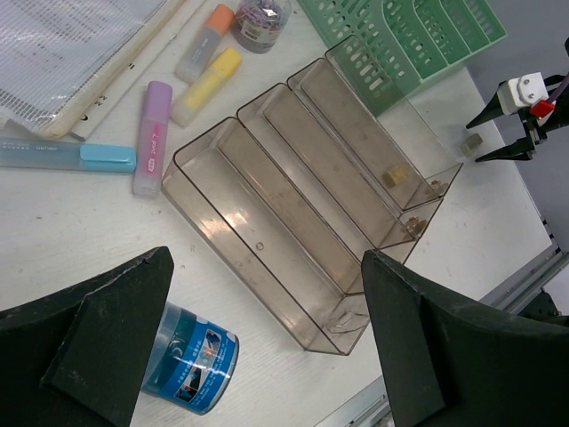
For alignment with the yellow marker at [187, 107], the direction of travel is left.
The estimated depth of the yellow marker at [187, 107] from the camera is 35.9 centimetres.
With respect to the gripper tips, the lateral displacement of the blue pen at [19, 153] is 20.3 centimetres to the left.
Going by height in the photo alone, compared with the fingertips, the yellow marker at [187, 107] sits higher.
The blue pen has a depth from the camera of 27.7 centimetres.
